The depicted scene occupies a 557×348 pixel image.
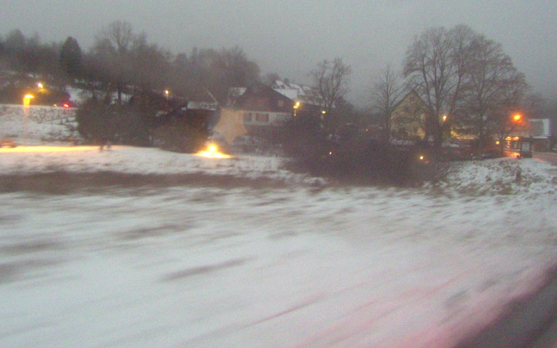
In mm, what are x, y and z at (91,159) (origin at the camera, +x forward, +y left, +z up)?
(35683, 17060, 1234)

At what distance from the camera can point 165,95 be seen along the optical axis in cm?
6019

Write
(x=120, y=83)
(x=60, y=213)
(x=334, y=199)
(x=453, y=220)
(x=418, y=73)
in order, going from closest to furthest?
1. (x=60, y=213)
2. (x=453, y=220)
3. (x=334, y=199)
4. (x=120, y=83)
5. (x=418, y=73)

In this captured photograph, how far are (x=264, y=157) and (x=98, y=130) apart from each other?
2287 centimetres

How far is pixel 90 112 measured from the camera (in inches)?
2101

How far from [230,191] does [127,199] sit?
11.9 feet

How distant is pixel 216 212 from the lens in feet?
29.6

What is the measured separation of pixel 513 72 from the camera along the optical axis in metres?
67.0

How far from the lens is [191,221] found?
740cm

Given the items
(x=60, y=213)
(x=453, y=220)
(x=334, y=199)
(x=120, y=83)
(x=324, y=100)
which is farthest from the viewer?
(x=324, y=100)

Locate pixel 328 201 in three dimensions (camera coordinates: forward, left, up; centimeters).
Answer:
(1133, -134, -74)

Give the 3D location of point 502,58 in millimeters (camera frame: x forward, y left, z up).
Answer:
(56560, -30003, 14932)

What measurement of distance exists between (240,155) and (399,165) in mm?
27958

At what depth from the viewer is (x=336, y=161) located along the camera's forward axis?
3428 centimetres

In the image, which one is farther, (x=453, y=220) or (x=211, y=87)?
(x=211, y=87)

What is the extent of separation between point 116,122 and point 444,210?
47.3 meters

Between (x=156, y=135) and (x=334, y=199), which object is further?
(x=156, y=135)

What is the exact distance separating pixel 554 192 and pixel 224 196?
1492 cm

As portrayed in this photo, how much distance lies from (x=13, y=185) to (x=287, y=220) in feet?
34.8

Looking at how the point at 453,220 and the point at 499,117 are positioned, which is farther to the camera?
the point at 499,117

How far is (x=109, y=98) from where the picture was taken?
2120 inches

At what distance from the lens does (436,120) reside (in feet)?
253

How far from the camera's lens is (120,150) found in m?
42.0
